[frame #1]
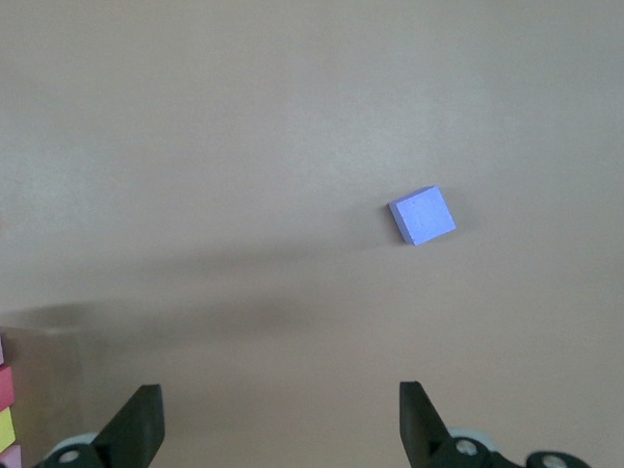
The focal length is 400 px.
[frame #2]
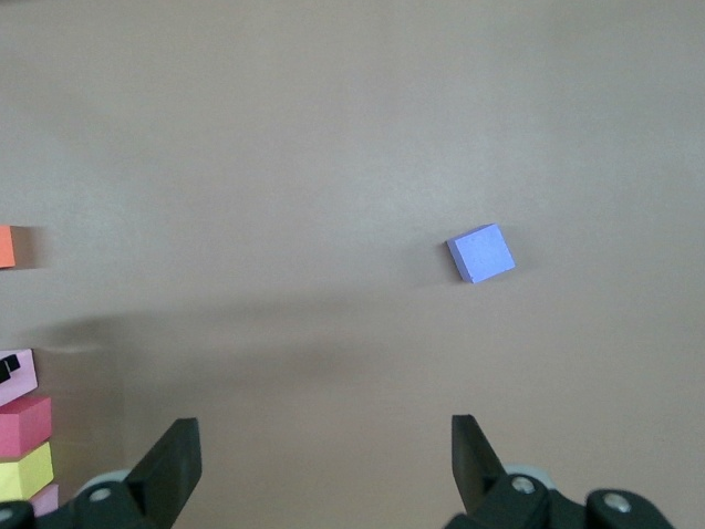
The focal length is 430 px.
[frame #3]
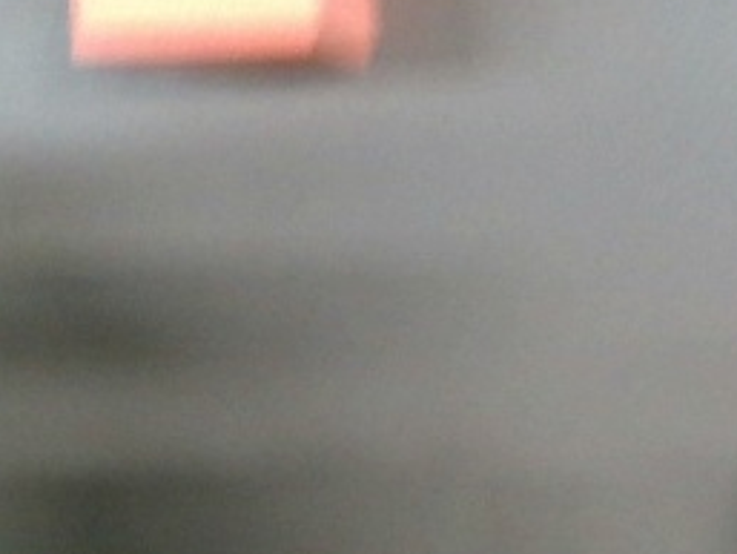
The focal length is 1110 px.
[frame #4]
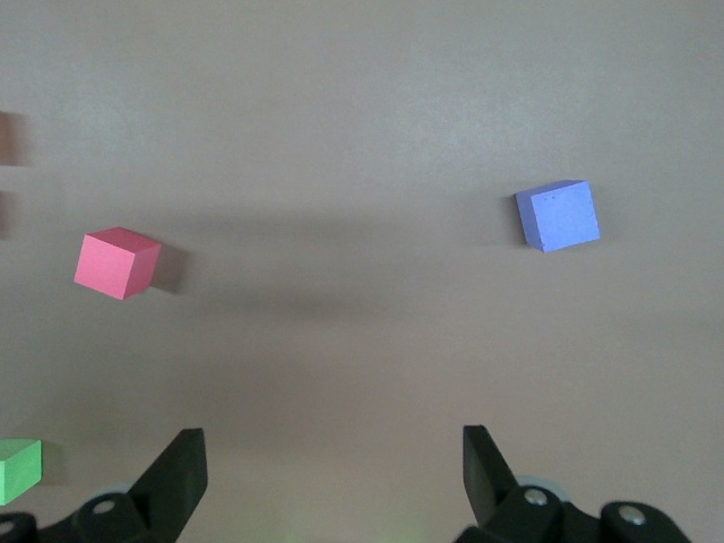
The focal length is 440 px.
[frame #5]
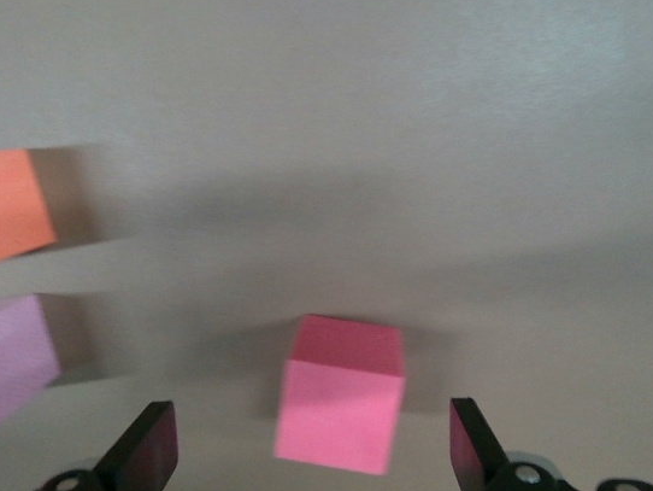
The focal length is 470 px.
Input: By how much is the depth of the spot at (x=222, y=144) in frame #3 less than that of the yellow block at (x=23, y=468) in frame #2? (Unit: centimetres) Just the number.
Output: 26.3
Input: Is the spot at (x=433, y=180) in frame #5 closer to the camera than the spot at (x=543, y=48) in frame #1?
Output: Yes
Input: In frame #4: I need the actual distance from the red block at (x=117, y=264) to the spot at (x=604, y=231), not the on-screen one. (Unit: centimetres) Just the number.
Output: 55.5
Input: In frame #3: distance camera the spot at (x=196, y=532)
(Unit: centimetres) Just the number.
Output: 33.2
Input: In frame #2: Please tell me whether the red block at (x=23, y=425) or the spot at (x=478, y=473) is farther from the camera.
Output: red block at (x=23, y=425)
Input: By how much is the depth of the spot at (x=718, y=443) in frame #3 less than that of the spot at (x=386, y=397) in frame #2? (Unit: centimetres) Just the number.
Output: 32.1
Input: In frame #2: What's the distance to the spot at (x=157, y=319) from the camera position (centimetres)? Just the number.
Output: 62.5
